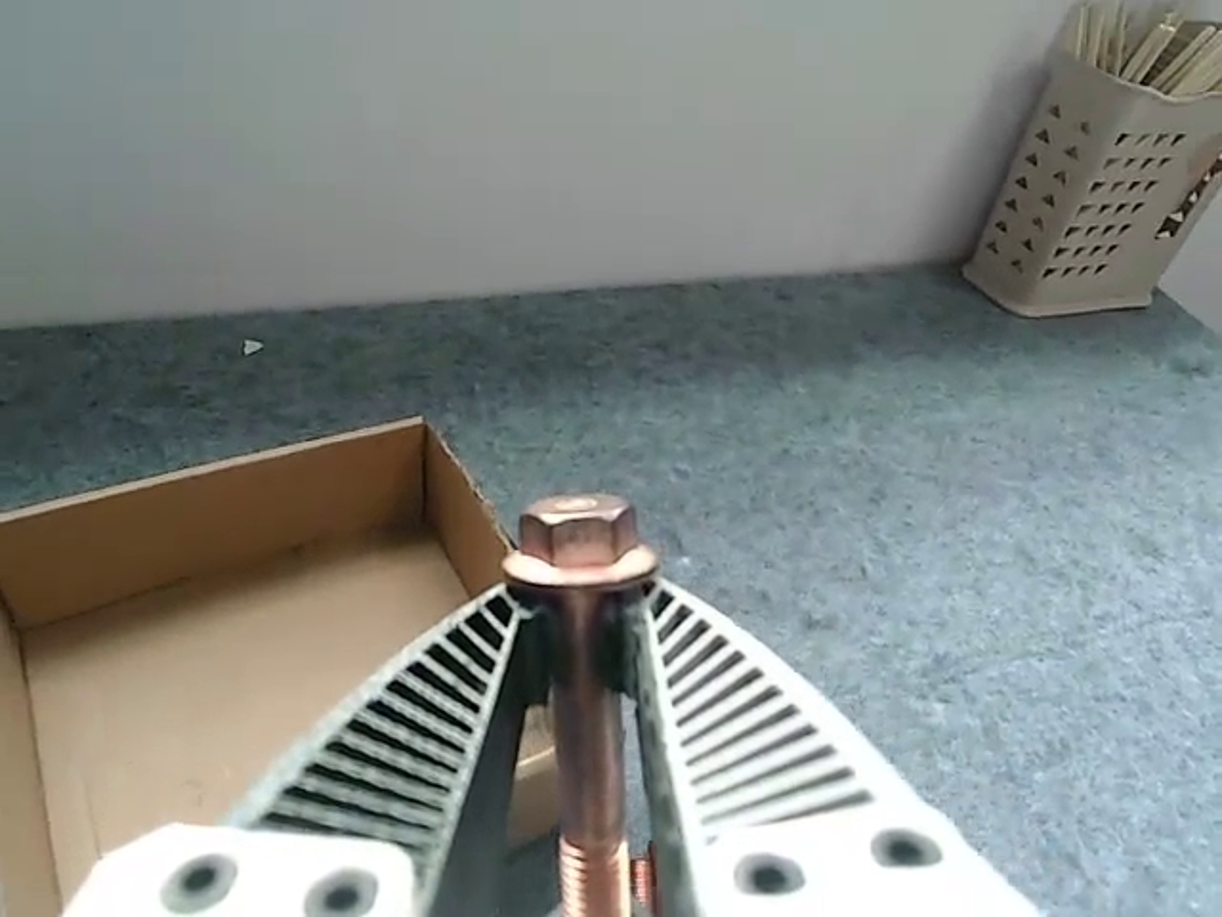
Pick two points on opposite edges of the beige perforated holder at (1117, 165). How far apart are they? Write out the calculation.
True size ≈ 15.6 cm
Edge pixels: (1054, 314), (1152, 90)
Size in pixels = √((1152 − 1054)² + (314 − 90)²) = 244 px
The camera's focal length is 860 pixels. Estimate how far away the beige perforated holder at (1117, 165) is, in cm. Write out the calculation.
Distance from the camera = focal length × true size / size in pixels = 860 × 15.6 / 244 = 55.0 cm
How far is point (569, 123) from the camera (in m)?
0.456
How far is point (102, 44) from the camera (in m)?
0.353
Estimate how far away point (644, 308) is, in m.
0.527
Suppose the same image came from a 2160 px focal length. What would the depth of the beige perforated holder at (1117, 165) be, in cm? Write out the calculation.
Distance from the camera = focal length × true size / size in pixels = 2160 × 15.6 / 244 = 138.1 cm
